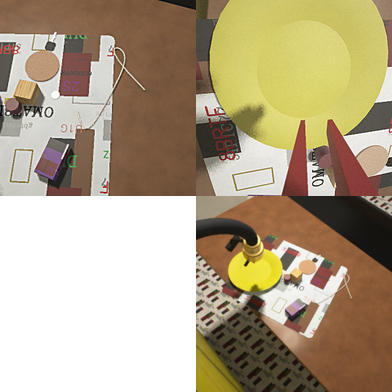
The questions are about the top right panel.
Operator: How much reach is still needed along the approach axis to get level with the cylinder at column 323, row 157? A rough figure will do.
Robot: About 7 cm.
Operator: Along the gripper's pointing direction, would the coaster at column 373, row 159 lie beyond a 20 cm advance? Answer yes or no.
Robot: No.
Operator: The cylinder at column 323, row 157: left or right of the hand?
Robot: Right, as far as I can tell.
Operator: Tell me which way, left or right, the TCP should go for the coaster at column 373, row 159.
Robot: Right for the coaster at column 373, row 159.
